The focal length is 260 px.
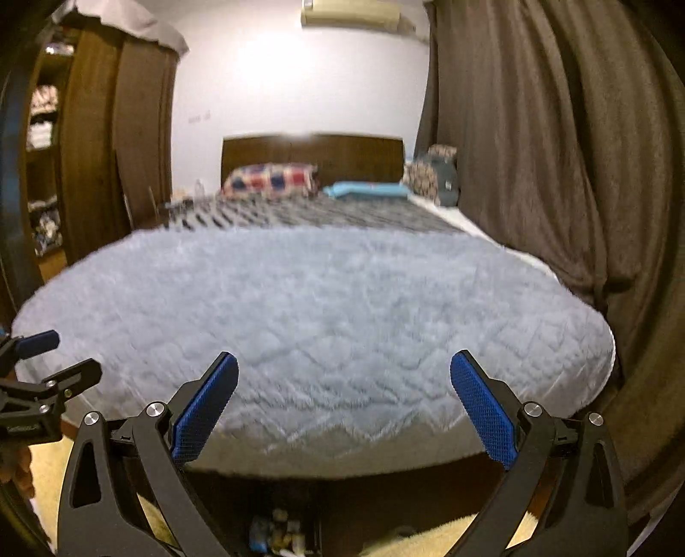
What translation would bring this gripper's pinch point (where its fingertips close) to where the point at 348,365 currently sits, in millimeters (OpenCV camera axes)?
(8, 66, 186)

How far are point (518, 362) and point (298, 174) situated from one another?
1.640 meters

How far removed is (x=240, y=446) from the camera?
0.880 ft

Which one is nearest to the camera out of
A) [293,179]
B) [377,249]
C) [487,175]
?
[377,249]

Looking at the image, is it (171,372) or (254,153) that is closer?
(171,372)

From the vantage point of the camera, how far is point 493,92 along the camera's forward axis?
883mm

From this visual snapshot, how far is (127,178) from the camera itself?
122.2cm

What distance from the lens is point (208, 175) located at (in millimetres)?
1924

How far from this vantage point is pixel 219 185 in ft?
6.465

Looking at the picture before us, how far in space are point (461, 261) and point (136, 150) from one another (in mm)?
2151

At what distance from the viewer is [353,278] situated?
53.9cm

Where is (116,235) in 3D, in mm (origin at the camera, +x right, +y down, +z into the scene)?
(-1489, -309, 1251)

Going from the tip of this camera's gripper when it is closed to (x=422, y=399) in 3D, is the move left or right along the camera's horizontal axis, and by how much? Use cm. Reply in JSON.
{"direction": "right", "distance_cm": 9.8}

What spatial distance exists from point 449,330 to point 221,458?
1.274 ft

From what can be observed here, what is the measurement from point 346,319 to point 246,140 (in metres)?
1.996

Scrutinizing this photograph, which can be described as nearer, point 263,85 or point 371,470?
point 371,470

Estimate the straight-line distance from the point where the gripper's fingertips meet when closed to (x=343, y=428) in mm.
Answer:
197

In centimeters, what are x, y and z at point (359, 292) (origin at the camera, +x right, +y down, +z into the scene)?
(3.2, 1.9, 47.7)

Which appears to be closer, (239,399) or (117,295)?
(239,399)

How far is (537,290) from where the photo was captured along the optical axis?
1.651ft

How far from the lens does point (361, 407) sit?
282mm

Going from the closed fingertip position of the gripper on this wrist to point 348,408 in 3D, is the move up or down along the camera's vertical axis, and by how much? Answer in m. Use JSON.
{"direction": "down", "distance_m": 0.110}

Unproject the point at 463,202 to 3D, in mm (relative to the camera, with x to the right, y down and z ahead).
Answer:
(723, -470, 1392)

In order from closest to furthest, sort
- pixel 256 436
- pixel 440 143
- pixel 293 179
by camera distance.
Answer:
pixel 256 436 < pixel 293 179 < pixel 440 143

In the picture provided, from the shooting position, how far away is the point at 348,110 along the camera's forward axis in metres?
1.818

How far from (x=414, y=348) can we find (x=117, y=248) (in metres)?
0.983

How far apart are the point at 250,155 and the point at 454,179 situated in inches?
60.72
